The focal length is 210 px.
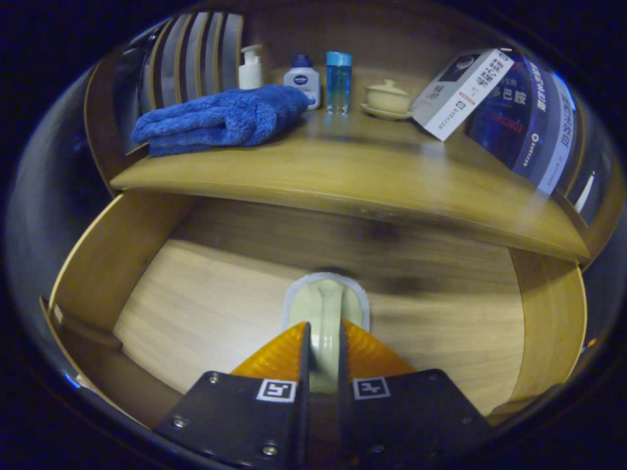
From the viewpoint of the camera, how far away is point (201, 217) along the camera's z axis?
0.943ft

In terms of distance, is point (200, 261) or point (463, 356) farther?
point (200, 261)

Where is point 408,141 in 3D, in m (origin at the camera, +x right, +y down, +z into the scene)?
(0.102, -0.120, 0.197)

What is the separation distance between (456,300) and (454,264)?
55 millimetres

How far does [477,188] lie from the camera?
0.425ft

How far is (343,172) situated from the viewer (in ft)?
0.44

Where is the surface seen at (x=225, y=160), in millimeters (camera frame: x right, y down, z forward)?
(-72, -69, 154)

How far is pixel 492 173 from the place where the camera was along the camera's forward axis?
0.16 meters

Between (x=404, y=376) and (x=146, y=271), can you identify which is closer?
(x=404, y=376)

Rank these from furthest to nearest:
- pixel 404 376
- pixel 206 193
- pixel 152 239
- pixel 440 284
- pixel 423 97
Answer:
pixel 423 97 > pixel 152 239 > pixel 440 284 > pixel 206 193 > pixel 404 376

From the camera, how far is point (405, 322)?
175 millimetres

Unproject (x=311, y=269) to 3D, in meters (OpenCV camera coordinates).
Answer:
(-0.002, 0.042, 0.224)

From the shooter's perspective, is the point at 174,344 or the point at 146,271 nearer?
the point at 174,344

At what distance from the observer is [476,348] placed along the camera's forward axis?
14.0 centimetres

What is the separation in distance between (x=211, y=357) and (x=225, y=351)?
0.68 inches

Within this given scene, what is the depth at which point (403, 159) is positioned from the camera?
0.509 ft

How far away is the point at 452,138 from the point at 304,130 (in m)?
0.23

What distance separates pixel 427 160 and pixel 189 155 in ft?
0.75

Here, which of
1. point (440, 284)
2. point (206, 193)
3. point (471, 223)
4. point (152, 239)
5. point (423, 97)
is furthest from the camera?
point (423, 97)

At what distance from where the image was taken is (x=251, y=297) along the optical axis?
0.20 meters

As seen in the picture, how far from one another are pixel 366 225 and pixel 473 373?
24.4cm

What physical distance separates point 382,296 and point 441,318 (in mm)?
71

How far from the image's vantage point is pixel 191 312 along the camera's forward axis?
186 millimetres
